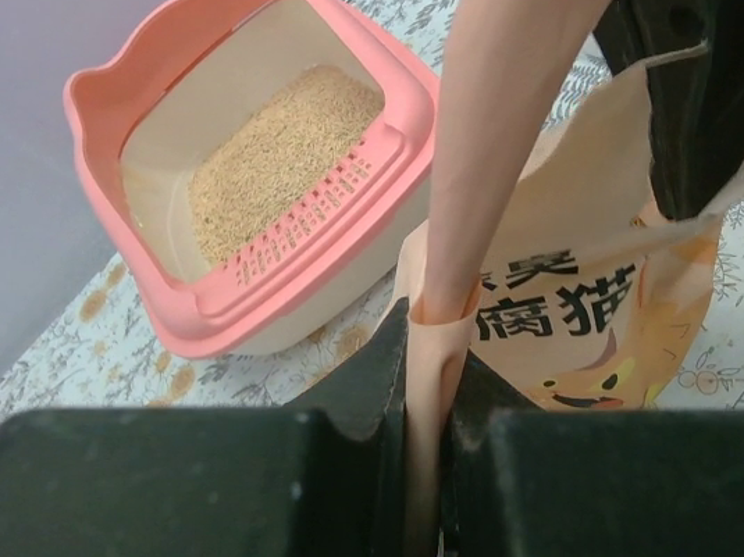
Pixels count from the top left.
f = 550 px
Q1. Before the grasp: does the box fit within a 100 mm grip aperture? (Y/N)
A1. N.

